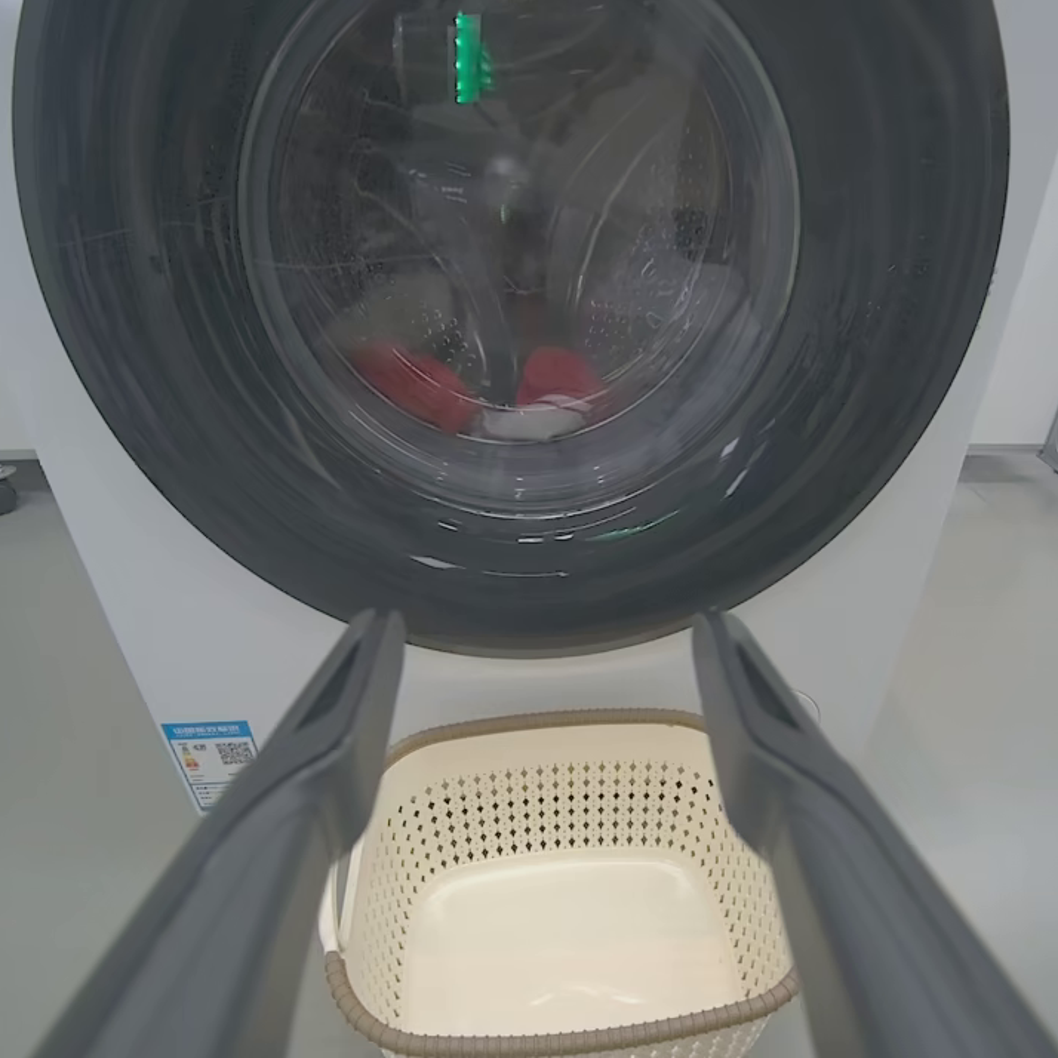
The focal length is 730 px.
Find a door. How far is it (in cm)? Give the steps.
Pixel: (132, 363)
Edge pixels: (54, 323), (975, 323)
Size in pixels = 975 - 54 = 921 px
True size ≈ 44.6 cm
Depth = focal length * true size / size in pixels = 730 * 44.6 / 921 = 35.4 cm
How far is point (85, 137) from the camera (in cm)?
30.0
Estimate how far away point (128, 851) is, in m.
0.57
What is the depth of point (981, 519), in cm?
102.2
